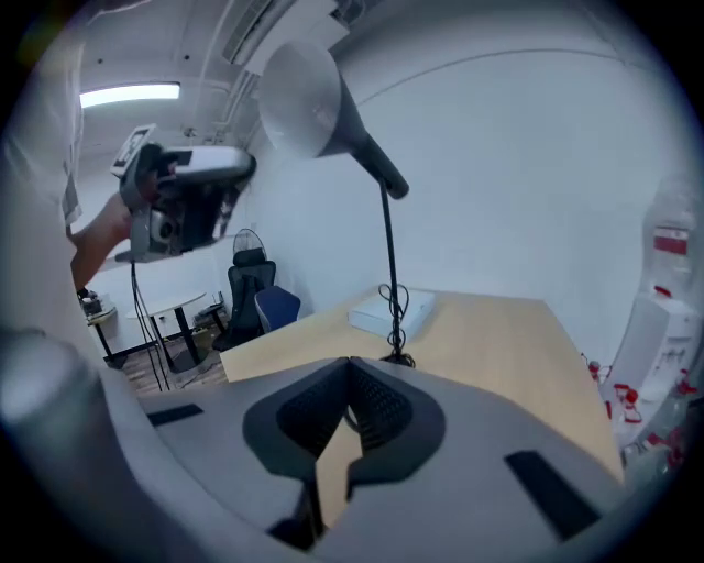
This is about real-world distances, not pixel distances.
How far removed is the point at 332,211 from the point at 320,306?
939 millimetres

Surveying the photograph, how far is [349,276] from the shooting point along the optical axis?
4.413 ft

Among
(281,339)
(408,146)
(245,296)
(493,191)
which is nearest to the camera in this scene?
(281,339)

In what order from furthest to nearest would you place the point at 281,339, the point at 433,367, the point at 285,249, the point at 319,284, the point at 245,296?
the point at 285,249 > the point at 319,284 > the point at 245,296 > the point at 281,339 > the point at 433,367

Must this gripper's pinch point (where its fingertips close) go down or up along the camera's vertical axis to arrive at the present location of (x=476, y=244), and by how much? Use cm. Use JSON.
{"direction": "up", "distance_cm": 22.7}

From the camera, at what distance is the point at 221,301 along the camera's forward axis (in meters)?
2.178

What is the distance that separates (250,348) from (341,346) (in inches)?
12.73

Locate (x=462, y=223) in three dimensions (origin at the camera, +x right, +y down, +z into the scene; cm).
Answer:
(57.6, -28.7, 76.0)

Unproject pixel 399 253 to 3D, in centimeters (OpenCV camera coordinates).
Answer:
(29.8, -15.8, 103.2)

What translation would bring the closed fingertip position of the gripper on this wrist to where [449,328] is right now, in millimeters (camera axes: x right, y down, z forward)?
(341, 121, 410)

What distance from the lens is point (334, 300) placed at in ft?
5.001

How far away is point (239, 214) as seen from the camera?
2336 millimetres

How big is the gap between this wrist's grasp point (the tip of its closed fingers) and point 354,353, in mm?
392

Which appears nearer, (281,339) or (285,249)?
(281,339)

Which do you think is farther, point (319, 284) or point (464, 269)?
point (319, 284)

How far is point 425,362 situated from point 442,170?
3.069 feet

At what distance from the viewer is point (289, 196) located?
166.3 centimetres

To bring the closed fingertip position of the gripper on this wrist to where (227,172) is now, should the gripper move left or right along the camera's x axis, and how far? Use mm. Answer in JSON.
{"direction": "left", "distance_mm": 114}

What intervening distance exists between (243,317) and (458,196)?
1.710 metres

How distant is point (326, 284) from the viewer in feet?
5.089

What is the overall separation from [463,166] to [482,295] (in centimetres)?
68.9

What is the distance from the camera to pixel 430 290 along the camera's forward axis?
0.930 meters

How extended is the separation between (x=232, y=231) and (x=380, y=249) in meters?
2.492

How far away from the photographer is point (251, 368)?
0.397 m

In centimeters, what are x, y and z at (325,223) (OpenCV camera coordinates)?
(-24.6, -47.6, 140.0)

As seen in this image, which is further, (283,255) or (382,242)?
(283,255)

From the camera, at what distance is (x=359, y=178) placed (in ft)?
3.572
